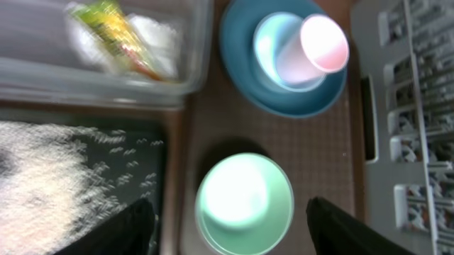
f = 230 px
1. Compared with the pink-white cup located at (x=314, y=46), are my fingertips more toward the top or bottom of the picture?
bottom
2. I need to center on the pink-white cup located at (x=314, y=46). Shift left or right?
right
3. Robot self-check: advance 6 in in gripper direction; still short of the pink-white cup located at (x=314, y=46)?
yes
